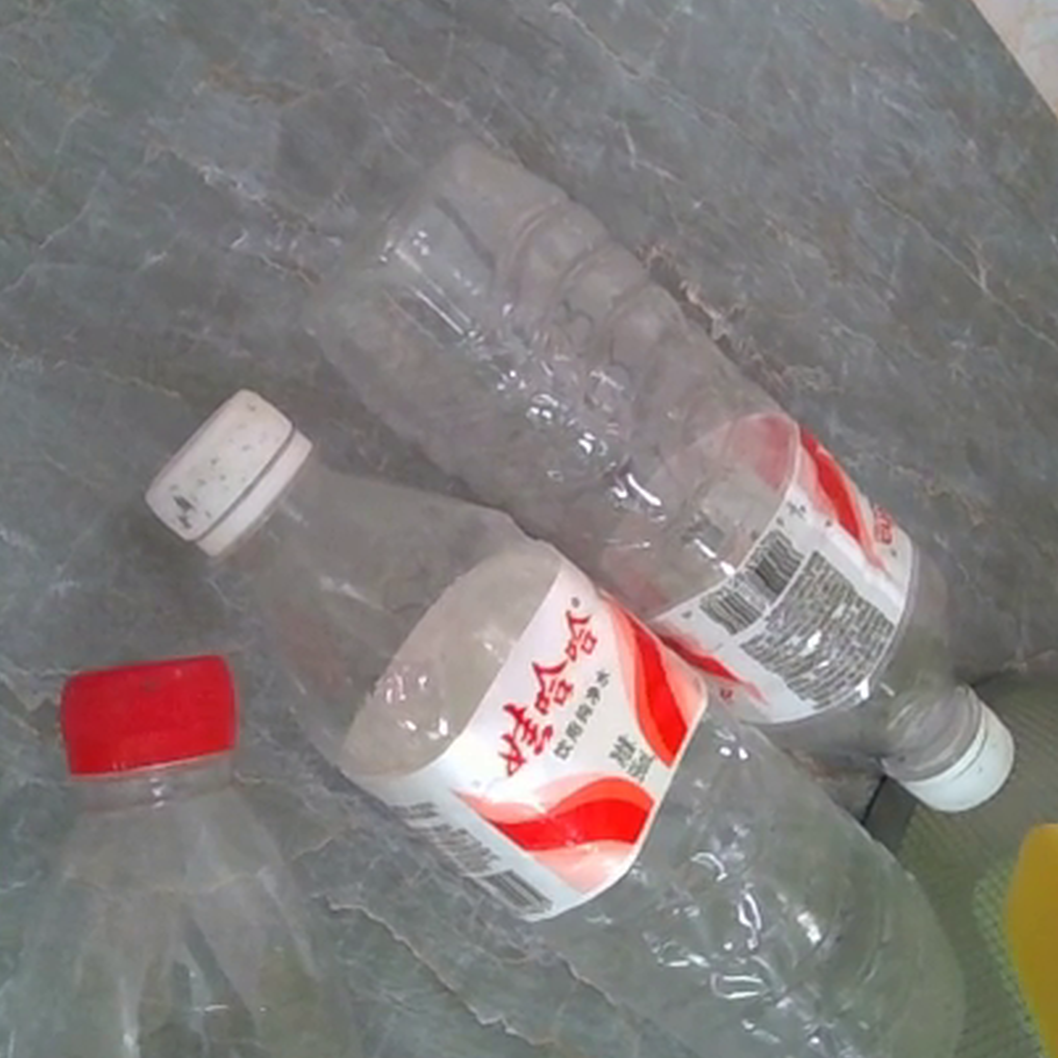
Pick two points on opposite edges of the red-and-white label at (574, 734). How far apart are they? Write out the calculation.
Physical span ≈ 6.3 cm
Endpoints: (456, 861), (659, 644)
Apparent span = √((659 - 456)² + (861 - 644)²) = 297 px
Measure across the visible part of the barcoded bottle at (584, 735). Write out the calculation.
Physical span ≈ 6.4 cm
Endpoints: (465, 875), (662, 645)
Apparent span = √((662 - 465)² + (875 - 645)²) = 303 px
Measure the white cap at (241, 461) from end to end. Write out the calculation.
Physical span ≈ 3.1 cm
Endpoints: (174, 529), (286, 417)
Apparent span = √((286 - 174)² + (529 - 417)²) = 158 px
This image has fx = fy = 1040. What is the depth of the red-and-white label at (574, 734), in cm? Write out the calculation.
Depth = focal length · physical span / apparent span = 1040 · 6.3 / 297 = 22.1 cm
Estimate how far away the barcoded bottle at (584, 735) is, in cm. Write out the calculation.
Depth = focal length · physical span / apparent span = 1040 · 6.4 / 303 = 22.0 cm
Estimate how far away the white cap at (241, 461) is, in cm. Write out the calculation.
Depth = focal length · physical span / apparent span = 1040 · 3.1 / 158 = 20.4 cm
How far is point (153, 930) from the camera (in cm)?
22.0
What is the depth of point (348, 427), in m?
0.26
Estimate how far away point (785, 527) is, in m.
0.24
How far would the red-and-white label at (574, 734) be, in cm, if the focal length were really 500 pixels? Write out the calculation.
Depth = focal length · physical span / apparent span = 500 · 6.3 / 297 = 10.6 cm
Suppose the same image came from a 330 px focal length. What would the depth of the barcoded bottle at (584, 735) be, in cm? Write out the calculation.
Depth = focal length · physical span / apparent span = 330 · 6.4 / 303 = 7.0 cm
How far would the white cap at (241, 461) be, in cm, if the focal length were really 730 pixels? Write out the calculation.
Depth = focal length · physical span / apparent span = 730 · 3.1 / 158 = 14.3 cm
